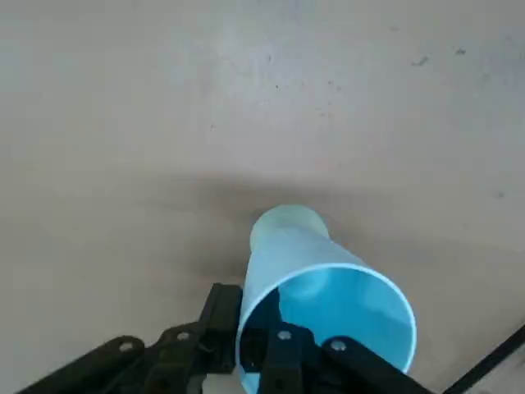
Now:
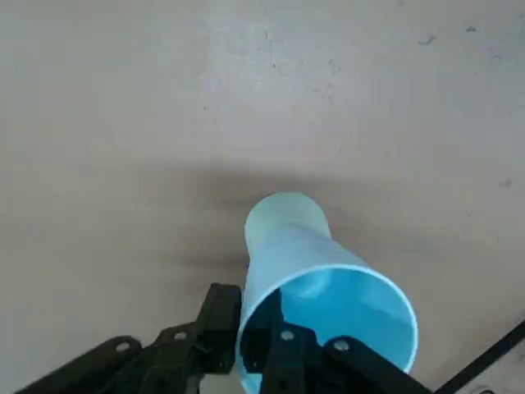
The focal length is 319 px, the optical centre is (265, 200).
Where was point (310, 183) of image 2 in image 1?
[311, 194]
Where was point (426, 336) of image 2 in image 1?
[425, 343]
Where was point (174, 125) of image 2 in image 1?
[183, 141]
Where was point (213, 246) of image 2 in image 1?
[219, 255]
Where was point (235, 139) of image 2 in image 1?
[240, 153]
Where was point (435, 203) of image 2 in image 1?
[431, 213]
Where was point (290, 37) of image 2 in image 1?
[292, 58]
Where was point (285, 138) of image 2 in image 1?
[288, 152]
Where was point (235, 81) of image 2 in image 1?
[241, 99]
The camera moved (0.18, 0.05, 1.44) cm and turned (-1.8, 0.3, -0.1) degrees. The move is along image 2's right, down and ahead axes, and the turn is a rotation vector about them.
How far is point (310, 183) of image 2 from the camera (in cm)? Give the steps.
Same point in image 1: (311, 194)
Lens distortion: small
Without the rotation = (311, 194) rotated by (1.8, -0.3, 0.1) degrees = (309, 184)
Parallax in x = 309 - 310 = -1 px, too small to triangulate
Depth ≈ 28.0 cm
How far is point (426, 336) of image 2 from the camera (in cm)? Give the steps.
Same point in image 1: (425, 343)
Lens distortion: small
Without the rotation = (425, 343) rotated by (1.8, -0.3, 0.1) degrees = (421, 331)
Parallax in x = 421 - 426 = -5 px, too small to triangulate
Depth ≈ 31.9 cm
